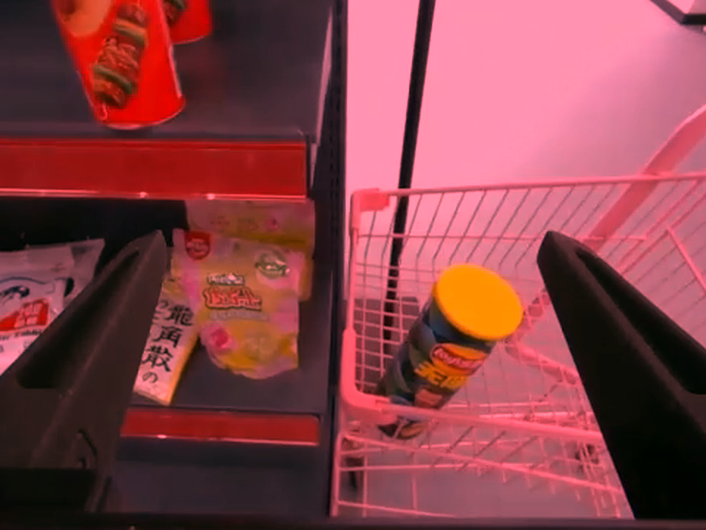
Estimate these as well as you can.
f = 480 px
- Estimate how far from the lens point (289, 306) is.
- Depth: 583mm.
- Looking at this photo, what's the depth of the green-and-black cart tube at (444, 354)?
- It's 399mm away.
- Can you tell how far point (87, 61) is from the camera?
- It's about 288mm away.
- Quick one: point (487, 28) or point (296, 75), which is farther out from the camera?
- Point (487, 28), by depth.
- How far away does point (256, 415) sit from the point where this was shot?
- Looks like 633mm.
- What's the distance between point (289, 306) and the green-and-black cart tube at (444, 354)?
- Roughly 240mm in a straight line.
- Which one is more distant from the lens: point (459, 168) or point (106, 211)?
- The more distant is point (459, 168).
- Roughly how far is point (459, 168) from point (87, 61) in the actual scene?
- I get 1879mm.
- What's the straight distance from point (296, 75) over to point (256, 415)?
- Somewhere around 439mm.
